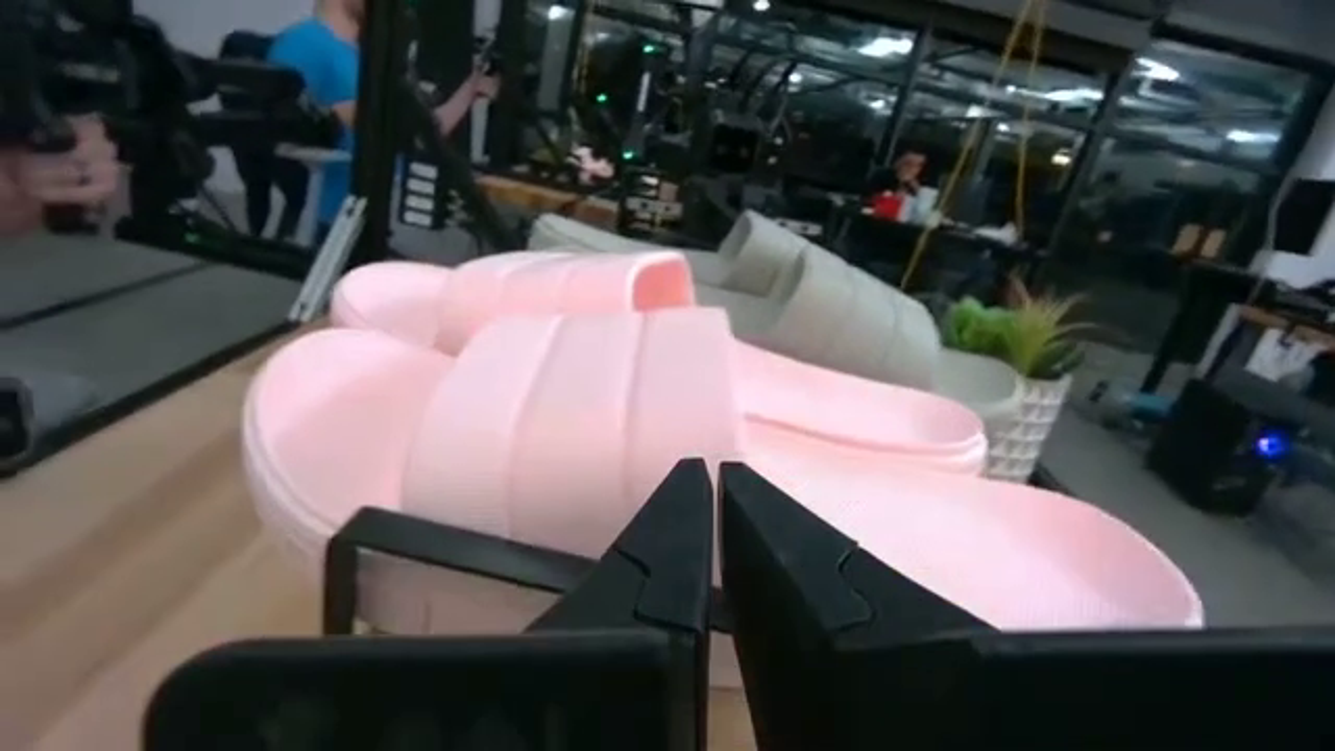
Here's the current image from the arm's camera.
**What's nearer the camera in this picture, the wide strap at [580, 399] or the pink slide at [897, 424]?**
the wide strap

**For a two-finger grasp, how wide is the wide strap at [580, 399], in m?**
around 0.066 meters

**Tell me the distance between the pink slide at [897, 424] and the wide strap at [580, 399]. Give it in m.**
around 0.143 meters

